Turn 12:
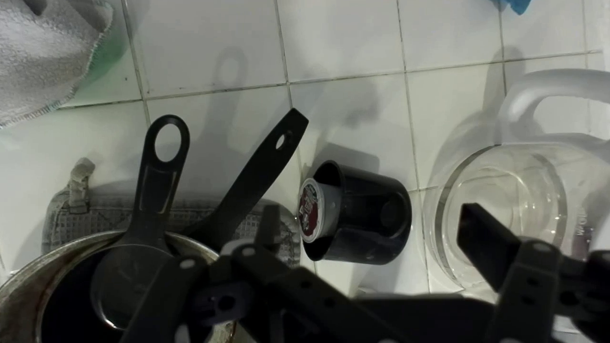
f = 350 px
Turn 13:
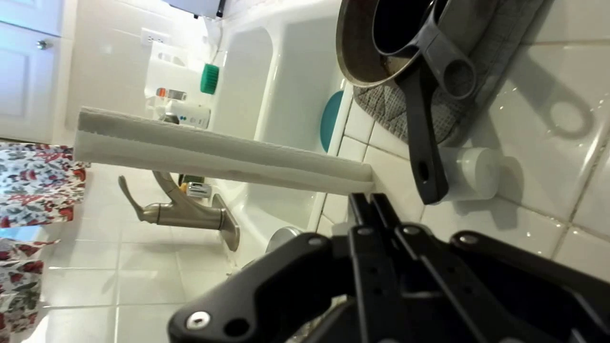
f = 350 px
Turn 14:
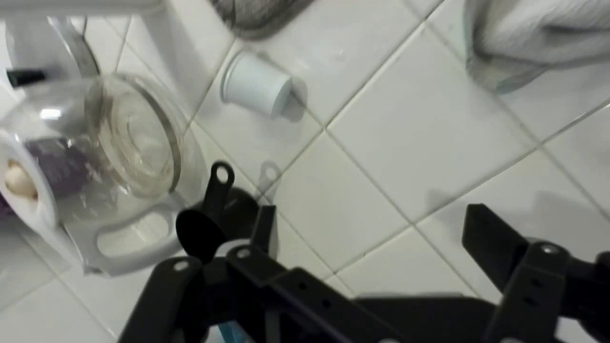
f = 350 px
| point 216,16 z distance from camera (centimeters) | 31.2 |
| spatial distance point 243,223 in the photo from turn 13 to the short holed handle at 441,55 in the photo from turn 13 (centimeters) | 64.3 |
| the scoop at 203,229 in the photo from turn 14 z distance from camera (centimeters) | 38.4 |
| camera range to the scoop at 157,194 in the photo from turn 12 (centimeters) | 20.0 |
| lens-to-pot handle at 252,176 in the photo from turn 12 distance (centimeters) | 23.0 |
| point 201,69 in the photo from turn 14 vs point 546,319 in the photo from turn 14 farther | point 201,69 in the photo from turn 14 |
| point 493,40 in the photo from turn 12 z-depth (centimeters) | 33.8 |
